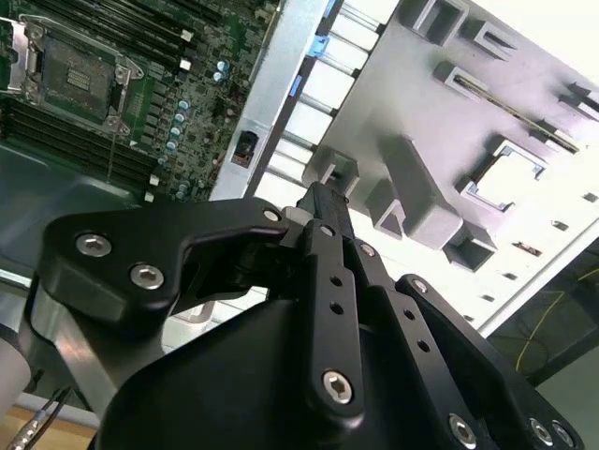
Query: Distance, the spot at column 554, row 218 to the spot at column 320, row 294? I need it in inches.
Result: Around 16.4 in, point to point.
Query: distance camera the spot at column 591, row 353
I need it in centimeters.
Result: The depth is 162.6 cm.
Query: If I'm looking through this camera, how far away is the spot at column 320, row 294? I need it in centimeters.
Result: Approximately 8.4 cm.
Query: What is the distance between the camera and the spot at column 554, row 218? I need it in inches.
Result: 15.7 in or so.
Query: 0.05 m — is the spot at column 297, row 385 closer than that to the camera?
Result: No
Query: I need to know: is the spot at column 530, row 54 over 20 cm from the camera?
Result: Yes
